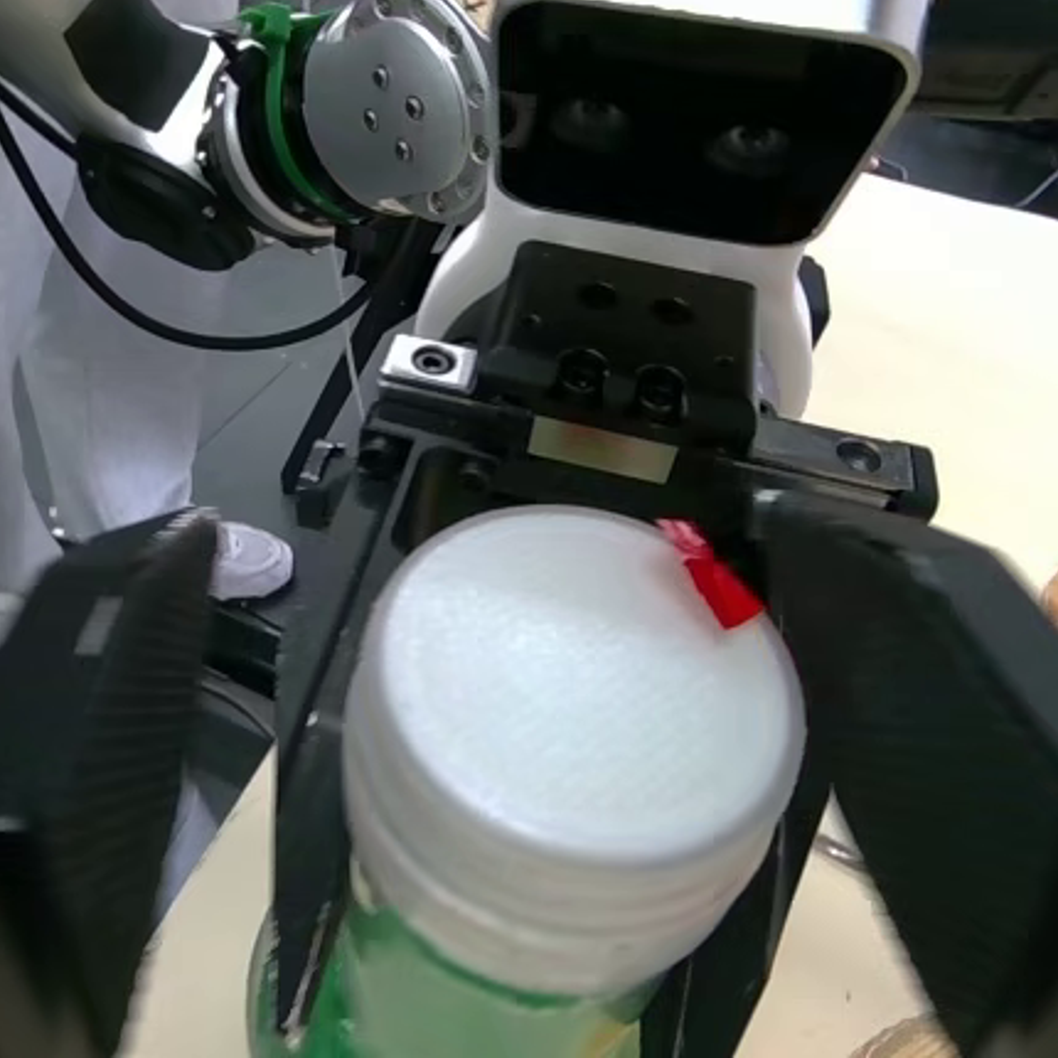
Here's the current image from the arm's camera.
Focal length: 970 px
Could you tell me the width of the white cap at (x=572, y=751)?
Options: 5.5 centimetres | 8.0 centimetres | 3.8 centimetres | 11.5 centimetres

3.8 centimetres

What's the camera depth reading for the white cap at (x=572, y=751)?
Options: 16.9 centimetres | 7.8 centimetres

7.8 centimetres

